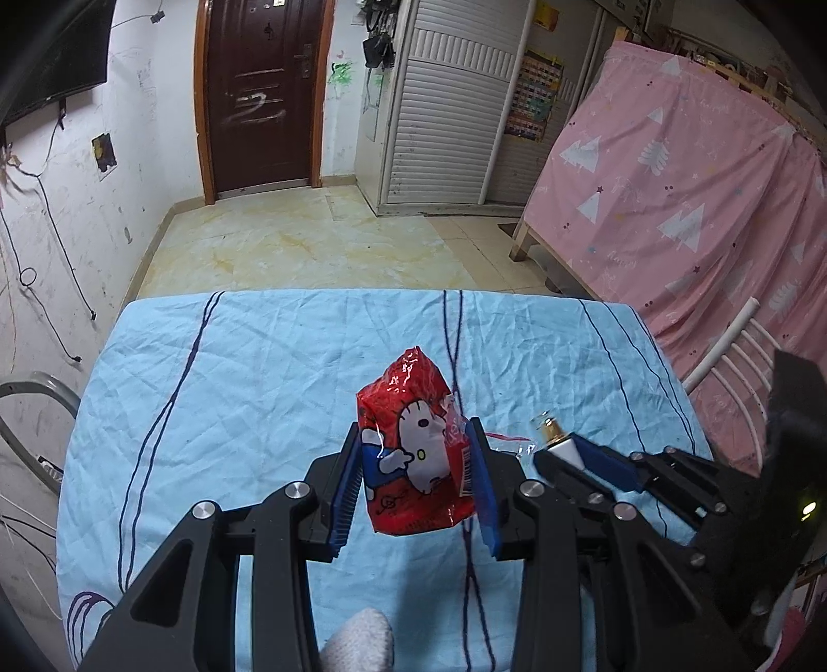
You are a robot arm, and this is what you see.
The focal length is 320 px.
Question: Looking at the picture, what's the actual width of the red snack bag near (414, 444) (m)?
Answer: Approx. 0.036 metres

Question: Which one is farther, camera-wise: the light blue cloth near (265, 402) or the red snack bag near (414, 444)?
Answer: The light blue cloth

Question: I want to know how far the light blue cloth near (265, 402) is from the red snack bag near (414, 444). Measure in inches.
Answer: Approx. 5.2 inches

